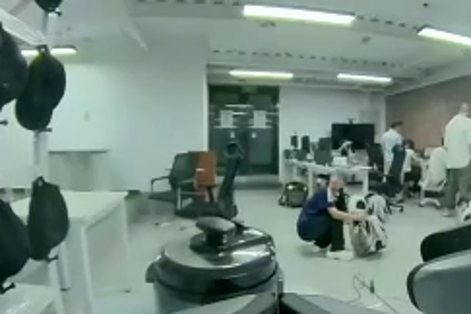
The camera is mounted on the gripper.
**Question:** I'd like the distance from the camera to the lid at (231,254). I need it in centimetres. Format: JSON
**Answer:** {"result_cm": 54.5}

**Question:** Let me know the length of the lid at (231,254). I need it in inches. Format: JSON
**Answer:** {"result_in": 8.8}

